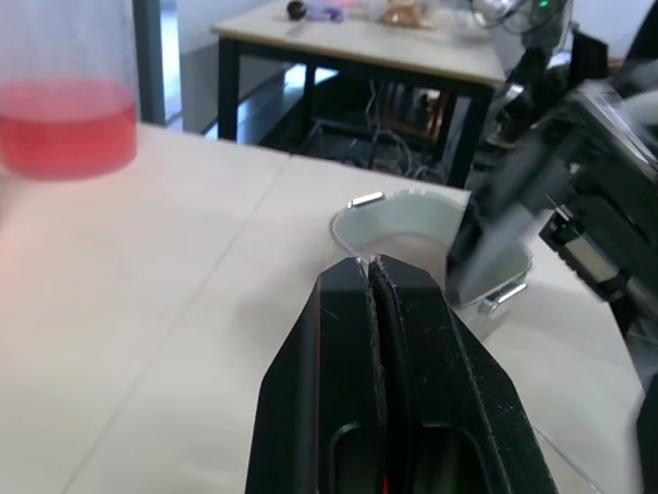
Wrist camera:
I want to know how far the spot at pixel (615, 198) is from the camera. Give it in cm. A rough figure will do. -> The camera is 16 cm from the spot at pixel (615, 198).
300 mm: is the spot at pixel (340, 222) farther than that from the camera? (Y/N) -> Y
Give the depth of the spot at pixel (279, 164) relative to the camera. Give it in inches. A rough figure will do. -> I'd estimate 27 in.
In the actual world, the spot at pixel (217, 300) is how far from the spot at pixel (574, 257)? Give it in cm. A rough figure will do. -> 32 cm
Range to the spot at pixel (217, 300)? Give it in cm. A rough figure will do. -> Roughly 44 cm.
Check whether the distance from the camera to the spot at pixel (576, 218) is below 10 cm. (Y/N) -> N
